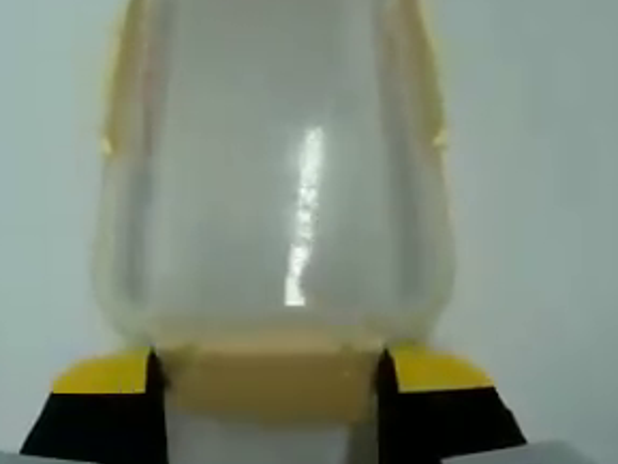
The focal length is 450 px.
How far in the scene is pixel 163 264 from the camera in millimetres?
139

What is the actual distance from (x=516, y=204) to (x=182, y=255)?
126 mm

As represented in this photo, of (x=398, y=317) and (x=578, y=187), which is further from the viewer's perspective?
(x=578, y=187)

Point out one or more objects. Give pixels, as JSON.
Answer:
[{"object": "clear container", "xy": [276, 148]}]

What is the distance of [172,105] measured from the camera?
0.15m

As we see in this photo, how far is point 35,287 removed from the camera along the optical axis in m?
0.15

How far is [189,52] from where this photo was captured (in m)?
0.15

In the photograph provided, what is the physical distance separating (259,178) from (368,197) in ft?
0.12

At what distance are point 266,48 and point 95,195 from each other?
0.09 metres

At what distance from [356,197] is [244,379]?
2.60 inches

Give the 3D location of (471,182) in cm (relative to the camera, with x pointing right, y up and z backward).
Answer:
(6.4, 1.7, -16.9)

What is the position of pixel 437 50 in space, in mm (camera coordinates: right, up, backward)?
(58, 77, -181)

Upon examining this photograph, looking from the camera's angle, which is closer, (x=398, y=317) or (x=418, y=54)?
(x=398, y=317)

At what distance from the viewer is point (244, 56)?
6.11 inches

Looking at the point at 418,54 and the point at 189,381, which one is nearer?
the point at 189,381

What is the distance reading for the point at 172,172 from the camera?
14.5cm

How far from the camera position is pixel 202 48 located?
0.15m

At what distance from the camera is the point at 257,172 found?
145 millimetres
